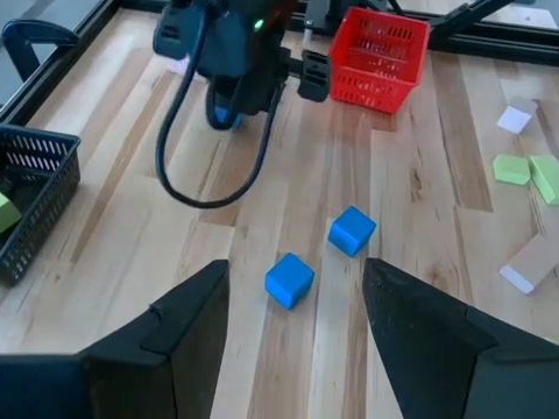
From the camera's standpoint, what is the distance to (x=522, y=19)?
0.65 m

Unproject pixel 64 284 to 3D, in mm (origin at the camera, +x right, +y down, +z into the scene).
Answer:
(-190, 67, 325)

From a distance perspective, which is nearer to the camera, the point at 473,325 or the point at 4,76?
the point at 473,325

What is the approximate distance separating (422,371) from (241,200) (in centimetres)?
33.0

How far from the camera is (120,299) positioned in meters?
0.32

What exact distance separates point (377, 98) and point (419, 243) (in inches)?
7.79

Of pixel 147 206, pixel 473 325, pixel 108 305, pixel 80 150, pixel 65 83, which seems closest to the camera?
pixel 473 325

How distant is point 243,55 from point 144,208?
191 millimetres

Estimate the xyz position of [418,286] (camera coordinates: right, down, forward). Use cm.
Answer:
(3.1, 1.8, 8.6)

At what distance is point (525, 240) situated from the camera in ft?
1.28

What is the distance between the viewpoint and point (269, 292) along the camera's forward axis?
0.34 m

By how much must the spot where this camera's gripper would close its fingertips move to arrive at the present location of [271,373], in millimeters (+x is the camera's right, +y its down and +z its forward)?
(-13, 109, 187)

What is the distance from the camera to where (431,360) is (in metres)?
0.07

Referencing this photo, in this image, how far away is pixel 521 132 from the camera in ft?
1.61

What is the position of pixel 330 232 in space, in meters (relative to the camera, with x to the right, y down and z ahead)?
(0.048, 0.022, 0.361)

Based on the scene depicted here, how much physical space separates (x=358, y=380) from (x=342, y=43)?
1.396 ft

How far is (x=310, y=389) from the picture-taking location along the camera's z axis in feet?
0.96

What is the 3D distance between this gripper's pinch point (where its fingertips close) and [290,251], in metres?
0.25

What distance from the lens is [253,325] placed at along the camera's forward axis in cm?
31.8

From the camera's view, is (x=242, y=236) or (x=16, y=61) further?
(x=16, y=61)

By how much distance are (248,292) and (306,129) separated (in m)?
0.22

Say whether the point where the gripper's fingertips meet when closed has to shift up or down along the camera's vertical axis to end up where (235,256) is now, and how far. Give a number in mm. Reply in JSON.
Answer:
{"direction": "down", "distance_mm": 24}

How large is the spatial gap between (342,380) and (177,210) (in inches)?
8.71

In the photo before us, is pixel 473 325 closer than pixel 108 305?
Yes

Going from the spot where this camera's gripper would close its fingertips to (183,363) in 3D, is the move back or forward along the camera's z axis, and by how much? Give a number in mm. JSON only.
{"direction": "back", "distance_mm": 45}

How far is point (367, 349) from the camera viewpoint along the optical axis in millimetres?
313

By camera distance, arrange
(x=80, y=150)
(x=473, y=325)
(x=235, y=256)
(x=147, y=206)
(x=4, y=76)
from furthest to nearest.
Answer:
(x=4, y=76), (x=80, y=150), (x=147, y=206), (x=235, y=256), (x=473, y=325)
